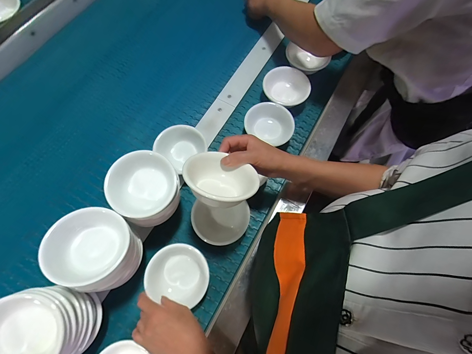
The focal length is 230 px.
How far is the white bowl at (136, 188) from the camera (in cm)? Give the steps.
Edge pixels: (103, 186), (179, 186)
Physical size ≈ 12.9 cm
Size in the image = 179 − 103 = 76 px
Distance = focal length × physical size ÷ size in the image = 230 × 12.9 ÷ 76 = 39.0 cm
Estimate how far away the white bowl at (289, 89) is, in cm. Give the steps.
Edge pixels: (262, 86), (311, 86)
Physical size ≈ 12.2 cm
Size in the image = 311 − 262 = 49 px
Distance = focal length × physical size ÷ size in the image = 230 × 12.2 ÷ 49 = 57.3 cm
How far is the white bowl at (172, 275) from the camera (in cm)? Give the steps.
Edge pixels: (143, 275), (209, 275)
Physical size ≈ 12.4 cm
Size in the image = 209 − 143 = 66 px
Distance = focal length × physical size ÷ size in the image = 230 × 12.4 ÷ 66 = 43.2 cm
